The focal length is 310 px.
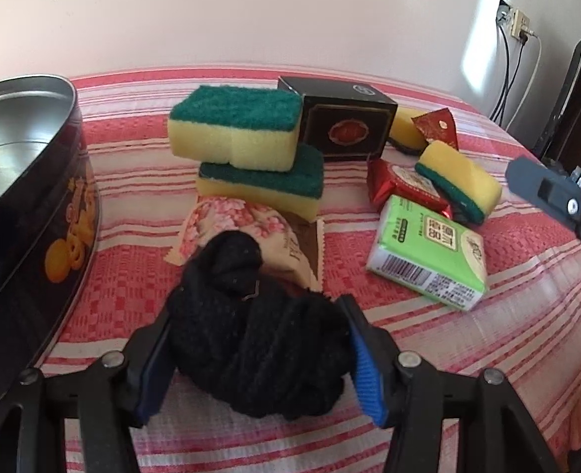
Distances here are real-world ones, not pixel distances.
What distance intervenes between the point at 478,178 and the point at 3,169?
358 mm

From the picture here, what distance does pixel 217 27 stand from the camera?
1.147ft

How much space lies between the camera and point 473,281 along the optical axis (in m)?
0.131

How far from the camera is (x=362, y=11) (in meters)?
0.382

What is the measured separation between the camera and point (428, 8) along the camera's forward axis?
1.289 feet

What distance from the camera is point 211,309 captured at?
0.089 m

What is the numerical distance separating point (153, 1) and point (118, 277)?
39.0 cm

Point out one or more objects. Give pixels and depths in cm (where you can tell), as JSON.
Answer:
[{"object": "black cloth", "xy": [260, 330], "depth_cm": 8.8}, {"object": "bench", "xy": [519, 289]}]

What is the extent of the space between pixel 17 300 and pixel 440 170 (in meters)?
0.239

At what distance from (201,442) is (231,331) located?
0.045 meters

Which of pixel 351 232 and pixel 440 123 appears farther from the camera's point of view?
pixel 440 123

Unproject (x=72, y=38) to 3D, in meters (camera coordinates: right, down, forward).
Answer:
(-0.301, -0.281, 0.276)

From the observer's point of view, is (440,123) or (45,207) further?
(440,123)

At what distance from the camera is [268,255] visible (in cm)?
12.4

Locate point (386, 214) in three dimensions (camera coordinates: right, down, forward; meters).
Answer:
(0.052, -0.012, 0.157)

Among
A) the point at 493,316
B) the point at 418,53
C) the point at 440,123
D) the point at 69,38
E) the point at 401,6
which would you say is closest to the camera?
the point at 493,316

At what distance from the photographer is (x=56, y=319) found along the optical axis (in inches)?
3.64

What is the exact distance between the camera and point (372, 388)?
0.079m
